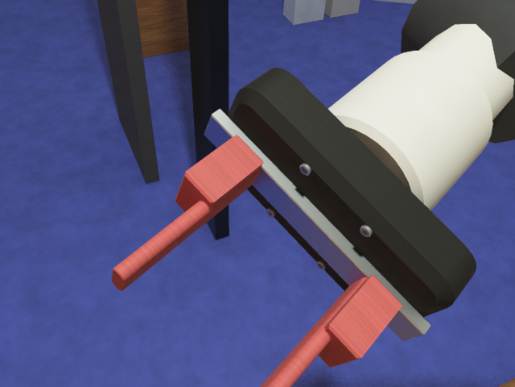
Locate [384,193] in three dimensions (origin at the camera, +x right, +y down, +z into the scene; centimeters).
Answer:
(5.0, 0.0, 20.2)

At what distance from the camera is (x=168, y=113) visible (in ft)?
5.759

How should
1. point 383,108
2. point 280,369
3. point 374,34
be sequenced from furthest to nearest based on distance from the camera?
point 374,34
point 383,108
point 280,369

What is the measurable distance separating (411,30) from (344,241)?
170 mm

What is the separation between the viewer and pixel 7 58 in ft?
6.439

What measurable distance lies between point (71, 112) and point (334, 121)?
1.683 m

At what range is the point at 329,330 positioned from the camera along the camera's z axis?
0.190 meters

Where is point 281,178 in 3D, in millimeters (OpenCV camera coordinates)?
(10, -6, 217)

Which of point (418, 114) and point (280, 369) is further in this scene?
point (418, 114)

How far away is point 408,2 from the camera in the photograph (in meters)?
2.436

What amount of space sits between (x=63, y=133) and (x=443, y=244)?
5.352ft

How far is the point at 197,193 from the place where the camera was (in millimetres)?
201

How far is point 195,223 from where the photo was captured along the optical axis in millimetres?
197

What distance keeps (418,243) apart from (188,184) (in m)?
0.092

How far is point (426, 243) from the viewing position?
19.8 centimetres

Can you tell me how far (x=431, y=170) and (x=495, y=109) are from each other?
0.253 feet

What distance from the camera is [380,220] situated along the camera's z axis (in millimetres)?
198

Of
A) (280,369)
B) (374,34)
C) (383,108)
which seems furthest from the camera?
(374,34)

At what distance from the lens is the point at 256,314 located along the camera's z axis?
3.979 feet

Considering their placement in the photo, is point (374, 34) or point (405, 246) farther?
point (374, 34)

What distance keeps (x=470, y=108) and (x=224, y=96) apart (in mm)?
853

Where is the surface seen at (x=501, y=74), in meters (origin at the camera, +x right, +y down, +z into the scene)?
(0.125, -0.061, 0.263)

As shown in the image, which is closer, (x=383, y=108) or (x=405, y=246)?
(x=405, y=246)
